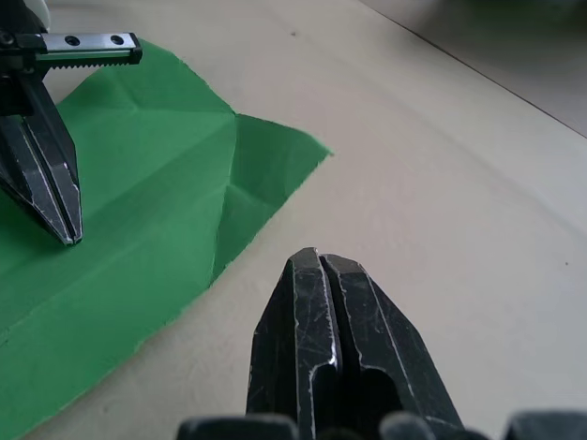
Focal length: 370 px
How far back from the lens is the spot at pixel (330, 91)?
=> 211 mm
Kindly provide the distance between the spot at pixel (346, 114) and the spot at pixel (181, 12).
=> 135 mm
Find the real distance, not the image one, between the spot at pixel (240, 214) and the spot at pixel (76, 246).
=> 67 mm
How much distance separates the camera from the spot at pixel (240, 214)?
=> 162 mm
Quick one: the spot at pixel (76, 246) nearer the lens than the spot at pixel (181, 12)? True or false?
=> True
